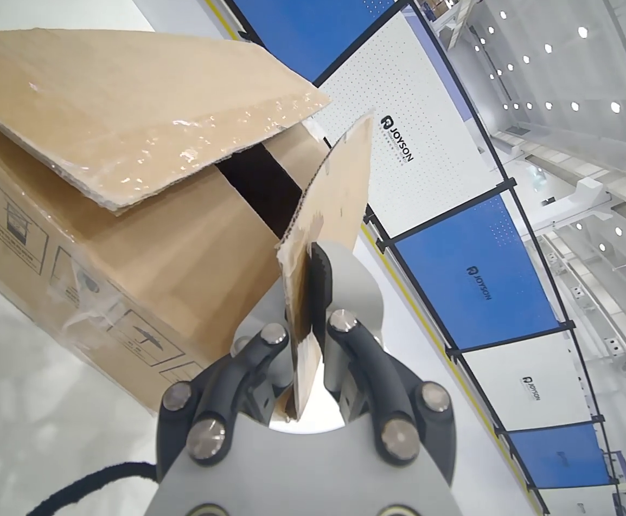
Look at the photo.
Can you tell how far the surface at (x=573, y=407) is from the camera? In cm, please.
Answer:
243 cm
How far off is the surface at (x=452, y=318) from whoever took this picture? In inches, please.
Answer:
104 in
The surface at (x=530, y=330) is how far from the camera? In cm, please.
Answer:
234 cm
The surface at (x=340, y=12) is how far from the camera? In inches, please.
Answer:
71 in
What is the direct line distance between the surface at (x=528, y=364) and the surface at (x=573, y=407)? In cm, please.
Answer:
68 cm
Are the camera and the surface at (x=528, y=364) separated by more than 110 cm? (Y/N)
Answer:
Y
